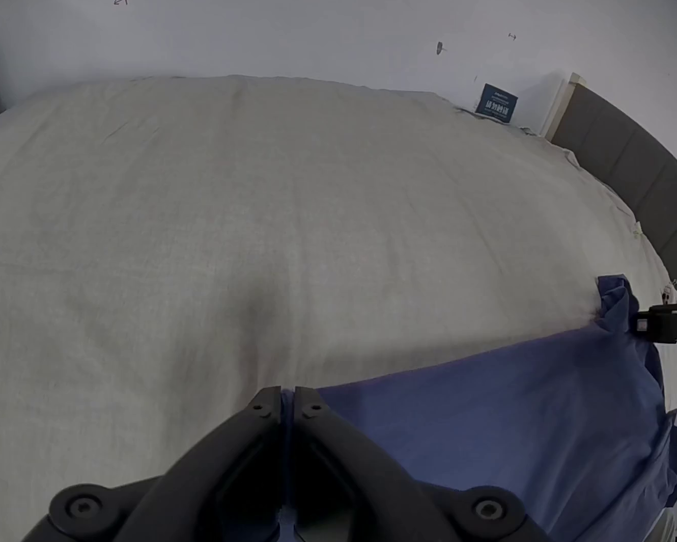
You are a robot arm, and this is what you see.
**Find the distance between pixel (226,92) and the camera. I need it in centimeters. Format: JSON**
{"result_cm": 50.3}

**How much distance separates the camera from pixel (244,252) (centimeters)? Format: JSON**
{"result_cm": 23.3}

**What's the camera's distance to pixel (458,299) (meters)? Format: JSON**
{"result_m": 0.260}

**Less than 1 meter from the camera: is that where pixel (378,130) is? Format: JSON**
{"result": true}

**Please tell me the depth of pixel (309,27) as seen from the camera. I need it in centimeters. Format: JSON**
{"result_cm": 63.1}

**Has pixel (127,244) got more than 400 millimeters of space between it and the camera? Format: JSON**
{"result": false}

